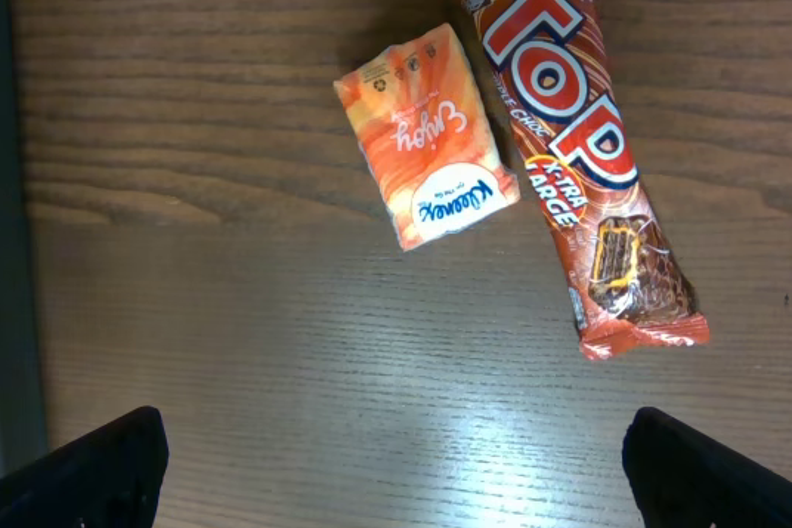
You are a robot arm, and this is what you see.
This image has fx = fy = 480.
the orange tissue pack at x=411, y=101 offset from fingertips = right by 0.8 centimetres, up by 4.7 centimetres, forward by 12.2 centimetres
